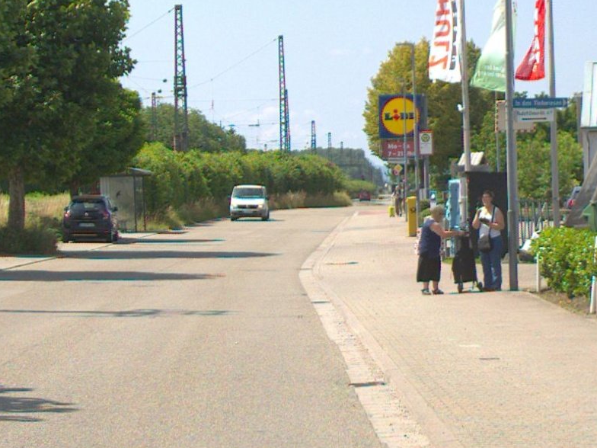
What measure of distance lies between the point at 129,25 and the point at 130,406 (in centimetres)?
5468

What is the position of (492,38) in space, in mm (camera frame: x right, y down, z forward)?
(4381, -4172, 59089)

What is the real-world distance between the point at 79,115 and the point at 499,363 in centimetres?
5036

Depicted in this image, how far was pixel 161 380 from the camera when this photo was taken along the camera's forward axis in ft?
72.0

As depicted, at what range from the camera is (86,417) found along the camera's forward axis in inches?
726

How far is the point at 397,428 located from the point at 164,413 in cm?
187

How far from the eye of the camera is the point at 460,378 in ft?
71.7

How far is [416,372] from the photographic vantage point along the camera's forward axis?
890 inches

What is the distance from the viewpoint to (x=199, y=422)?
59.0ft

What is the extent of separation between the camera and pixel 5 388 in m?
20.9

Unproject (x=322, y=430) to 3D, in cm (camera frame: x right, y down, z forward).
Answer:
(16, 137, 1741)

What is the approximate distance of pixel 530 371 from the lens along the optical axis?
22807mm

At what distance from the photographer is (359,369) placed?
77.7 ft

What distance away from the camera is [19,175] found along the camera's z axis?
7456 cm

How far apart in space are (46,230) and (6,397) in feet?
175

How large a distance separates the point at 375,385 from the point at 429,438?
204 inches

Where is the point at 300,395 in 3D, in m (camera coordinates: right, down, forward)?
(0.01, 1.33, 20.37)

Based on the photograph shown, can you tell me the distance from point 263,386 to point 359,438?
172 inches
